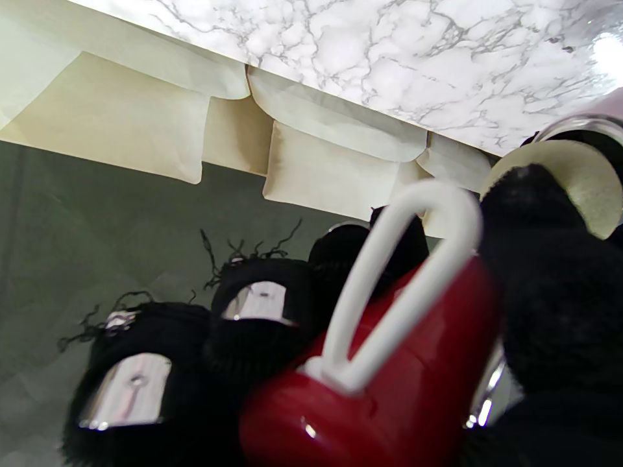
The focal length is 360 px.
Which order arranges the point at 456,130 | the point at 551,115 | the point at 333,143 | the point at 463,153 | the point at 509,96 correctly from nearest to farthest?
the point at 509,96 < the point at 551,115 < the point at 456,130 < the point at 333,143 < the point at 463,153

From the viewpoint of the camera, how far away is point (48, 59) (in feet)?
1.55

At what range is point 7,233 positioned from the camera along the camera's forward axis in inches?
18.22

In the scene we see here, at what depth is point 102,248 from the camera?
52.2cm

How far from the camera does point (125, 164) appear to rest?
536mm

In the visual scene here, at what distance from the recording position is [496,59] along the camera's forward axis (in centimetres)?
39.2

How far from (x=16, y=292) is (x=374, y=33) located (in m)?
0.55

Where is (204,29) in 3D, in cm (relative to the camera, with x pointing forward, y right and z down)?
(42.1, -12.5, -23.9)

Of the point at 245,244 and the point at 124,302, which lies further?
the point at 245,244

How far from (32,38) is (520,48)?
1.914ft

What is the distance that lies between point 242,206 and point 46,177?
0.934 feet

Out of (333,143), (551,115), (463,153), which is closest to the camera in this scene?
(551,115)

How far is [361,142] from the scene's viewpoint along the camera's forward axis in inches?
29.82

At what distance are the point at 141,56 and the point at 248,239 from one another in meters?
0.33

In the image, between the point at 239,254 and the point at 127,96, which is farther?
the point at 239,254

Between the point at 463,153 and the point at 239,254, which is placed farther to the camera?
the point at 463,153

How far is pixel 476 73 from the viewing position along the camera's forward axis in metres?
0.43

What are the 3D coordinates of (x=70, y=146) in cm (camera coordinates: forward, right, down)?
(49.6, -33.0, -11.9)

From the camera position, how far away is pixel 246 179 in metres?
0.65

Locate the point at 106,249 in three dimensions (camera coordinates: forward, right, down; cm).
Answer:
(52.5, -29.8, 2.4)

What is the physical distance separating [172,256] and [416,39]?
0.46m

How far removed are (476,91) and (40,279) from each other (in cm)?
63.9

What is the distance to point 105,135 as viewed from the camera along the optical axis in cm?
52.0
